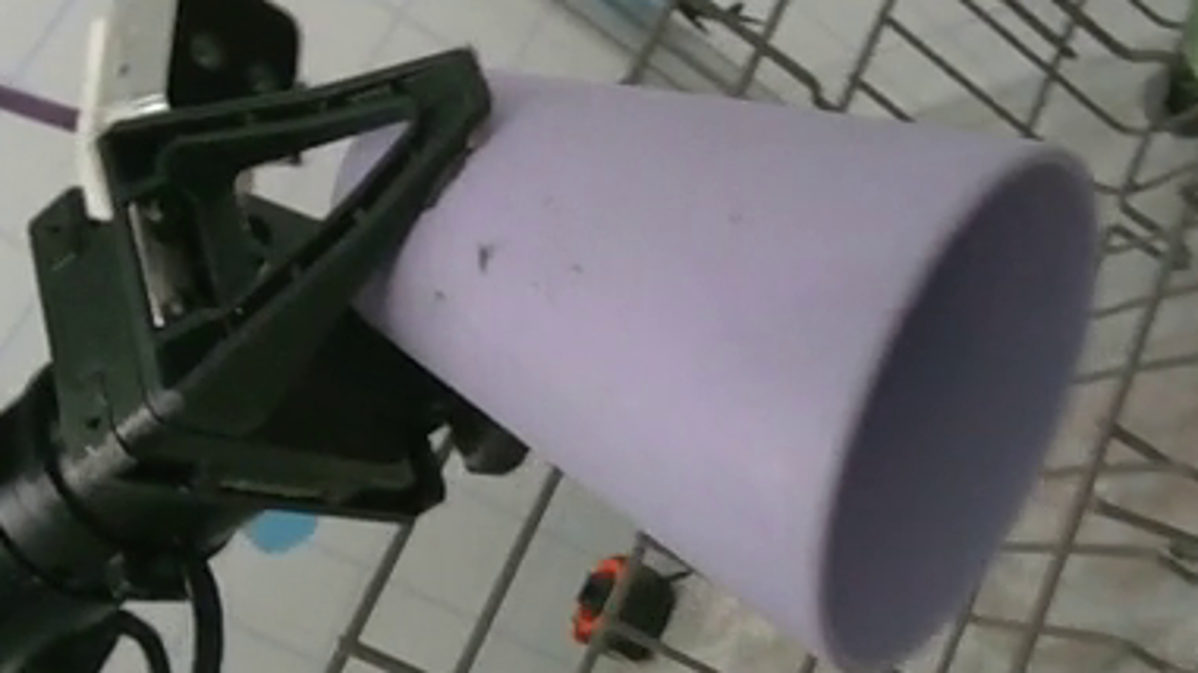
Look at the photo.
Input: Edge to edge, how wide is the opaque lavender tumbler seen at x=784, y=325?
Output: 7.0 cm.
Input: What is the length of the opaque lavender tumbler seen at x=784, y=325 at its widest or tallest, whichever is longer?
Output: 11.4 cm.
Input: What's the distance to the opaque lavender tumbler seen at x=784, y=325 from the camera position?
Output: 16.4 cm.
